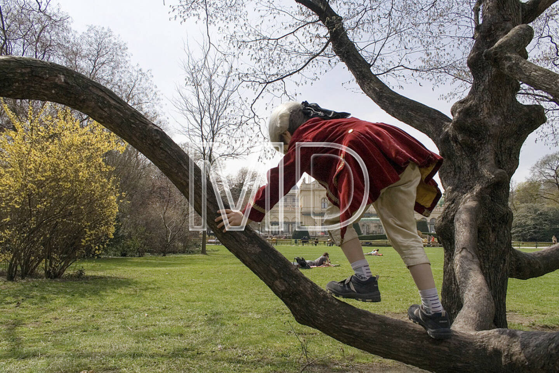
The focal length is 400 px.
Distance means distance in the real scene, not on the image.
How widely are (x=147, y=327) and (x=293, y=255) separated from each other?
18.7 meters

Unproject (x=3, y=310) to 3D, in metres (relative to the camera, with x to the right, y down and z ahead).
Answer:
(-4.85, 2.19, 7.08)

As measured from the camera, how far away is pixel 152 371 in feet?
14.4

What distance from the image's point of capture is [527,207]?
44250 millimetres

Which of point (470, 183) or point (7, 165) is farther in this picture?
point (7, 165)

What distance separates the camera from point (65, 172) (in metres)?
10.5

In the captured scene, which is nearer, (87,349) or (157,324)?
(87,349)

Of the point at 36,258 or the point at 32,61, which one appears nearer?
the point at 32,61

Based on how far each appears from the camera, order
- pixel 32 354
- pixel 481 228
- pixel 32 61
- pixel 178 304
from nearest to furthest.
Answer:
1. pixel 32 61
2. pixel 481 228
3. pixel 32 354
4. pixel 178 304

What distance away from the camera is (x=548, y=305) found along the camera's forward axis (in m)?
8.64

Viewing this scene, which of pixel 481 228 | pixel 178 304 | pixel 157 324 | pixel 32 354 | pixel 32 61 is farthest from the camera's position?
pixel 178 304

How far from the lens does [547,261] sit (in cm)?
441

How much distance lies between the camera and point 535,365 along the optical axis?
2.33 metres

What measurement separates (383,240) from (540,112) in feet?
128

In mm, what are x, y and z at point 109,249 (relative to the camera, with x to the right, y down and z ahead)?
(-9183, 3414, 21703)

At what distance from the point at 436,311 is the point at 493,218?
208 cm

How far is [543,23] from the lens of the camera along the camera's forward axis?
705 centimetres

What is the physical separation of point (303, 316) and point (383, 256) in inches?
870

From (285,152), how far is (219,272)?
1212cm

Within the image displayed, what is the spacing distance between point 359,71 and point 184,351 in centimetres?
441

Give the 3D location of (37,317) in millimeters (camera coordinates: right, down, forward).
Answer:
(-4072, 2198, 6758)

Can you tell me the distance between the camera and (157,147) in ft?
8.12

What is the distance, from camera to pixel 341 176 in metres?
2.43
